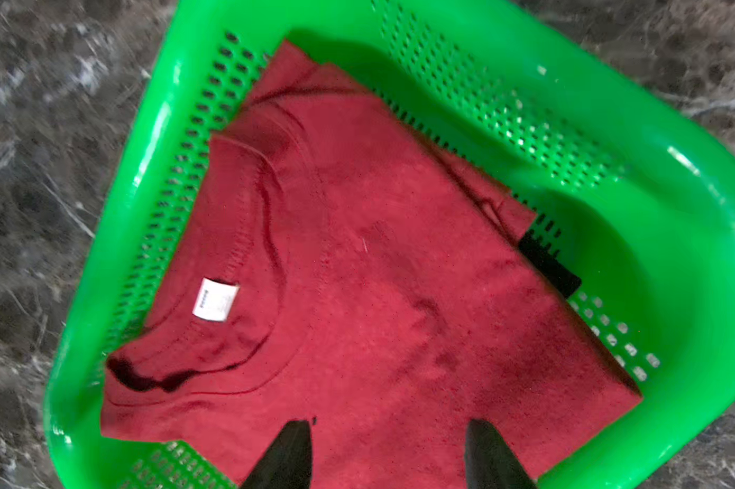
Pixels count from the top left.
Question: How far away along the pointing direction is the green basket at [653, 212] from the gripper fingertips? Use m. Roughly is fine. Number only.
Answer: 0.07

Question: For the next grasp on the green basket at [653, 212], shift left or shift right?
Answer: right

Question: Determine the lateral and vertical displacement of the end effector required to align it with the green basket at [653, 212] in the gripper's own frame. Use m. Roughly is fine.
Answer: 0.11 right, 0.03 up

